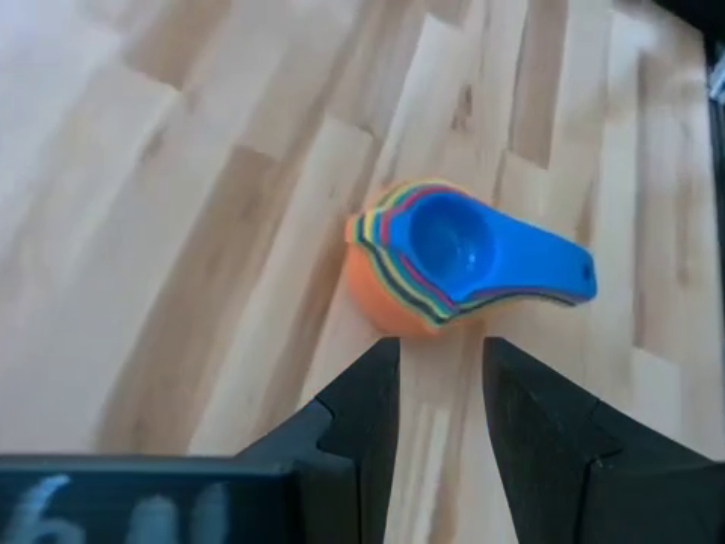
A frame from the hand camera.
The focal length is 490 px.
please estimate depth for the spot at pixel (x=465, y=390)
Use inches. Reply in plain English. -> Estimated at 11.7 inches.
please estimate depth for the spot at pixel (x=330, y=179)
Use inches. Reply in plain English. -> Estimated at 12.7 inches.
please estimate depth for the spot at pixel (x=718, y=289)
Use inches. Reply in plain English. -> Estimated at 15.5 inches.
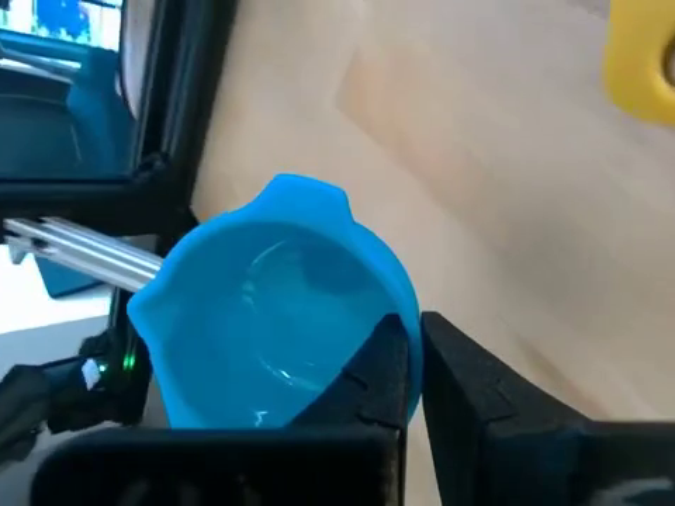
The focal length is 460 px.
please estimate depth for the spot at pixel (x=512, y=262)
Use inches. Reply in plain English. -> Estimated at 6.0 inches.
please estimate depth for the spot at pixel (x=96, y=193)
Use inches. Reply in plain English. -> Estimated at 11.9 inches.
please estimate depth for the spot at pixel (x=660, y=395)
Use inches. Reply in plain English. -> Estimated at 4.8 inches.
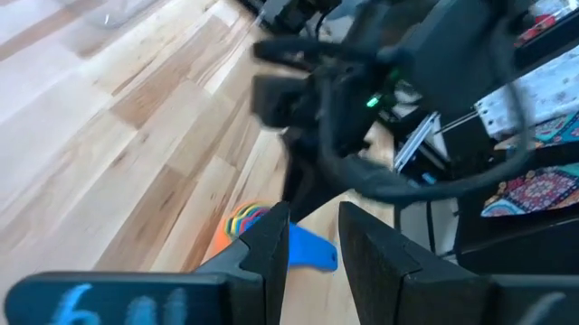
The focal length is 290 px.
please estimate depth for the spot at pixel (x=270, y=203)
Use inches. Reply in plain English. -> Estimated at 16.0 inches.
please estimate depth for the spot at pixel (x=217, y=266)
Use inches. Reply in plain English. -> Estimated at 2.4 inches.
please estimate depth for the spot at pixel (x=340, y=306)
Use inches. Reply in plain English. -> Estimated at 15.8 inches.
